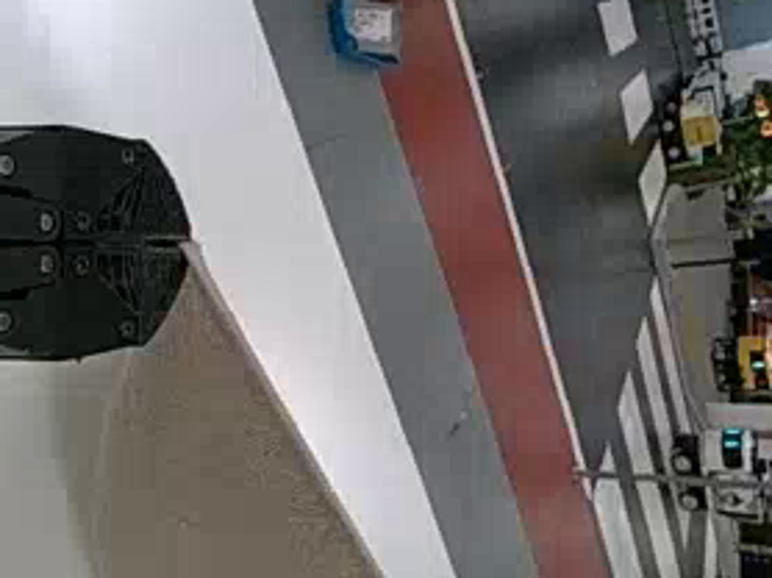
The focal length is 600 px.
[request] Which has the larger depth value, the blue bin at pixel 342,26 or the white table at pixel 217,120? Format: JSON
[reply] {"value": "blue bin"}
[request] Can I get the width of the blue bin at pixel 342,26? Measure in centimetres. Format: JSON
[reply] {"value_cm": 24.8}
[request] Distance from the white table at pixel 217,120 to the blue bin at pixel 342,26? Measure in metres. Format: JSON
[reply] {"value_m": 1.638}
